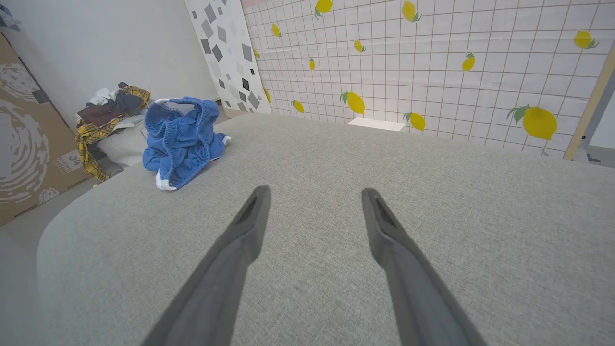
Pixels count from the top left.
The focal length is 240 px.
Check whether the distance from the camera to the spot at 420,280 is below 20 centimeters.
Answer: yes
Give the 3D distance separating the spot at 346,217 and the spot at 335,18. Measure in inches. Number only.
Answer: 33.0
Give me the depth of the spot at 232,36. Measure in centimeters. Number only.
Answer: 122.0
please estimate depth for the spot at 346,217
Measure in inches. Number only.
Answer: 9.3
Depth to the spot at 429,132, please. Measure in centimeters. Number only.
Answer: 82.9
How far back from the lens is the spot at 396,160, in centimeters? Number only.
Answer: 30.6
